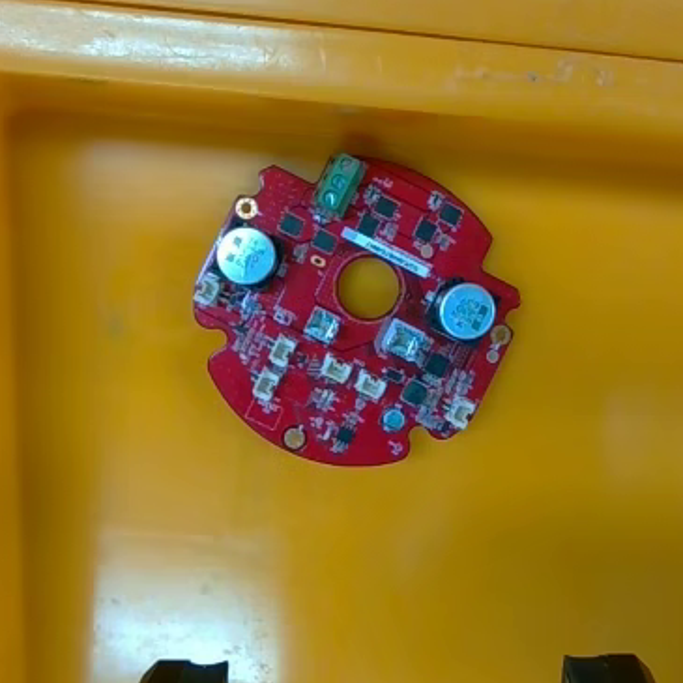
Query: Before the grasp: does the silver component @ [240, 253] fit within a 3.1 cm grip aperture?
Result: yes
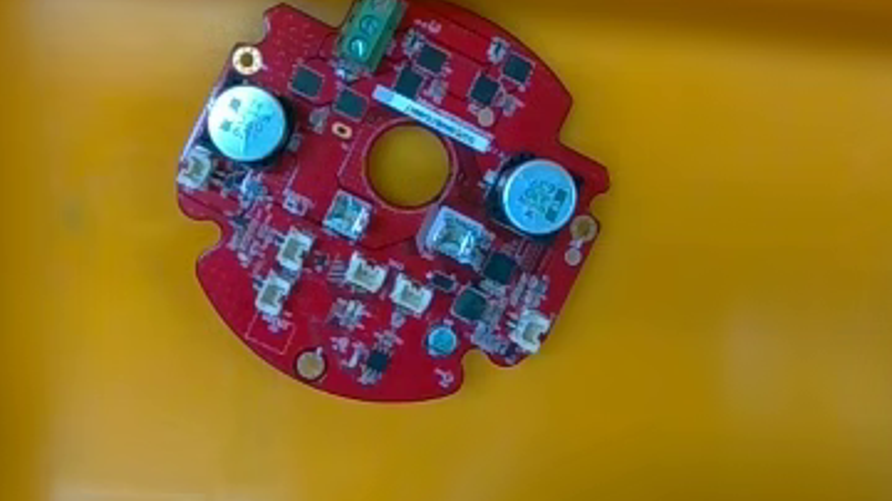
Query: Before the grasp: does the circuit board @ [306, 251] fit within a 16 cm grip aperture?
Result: yes
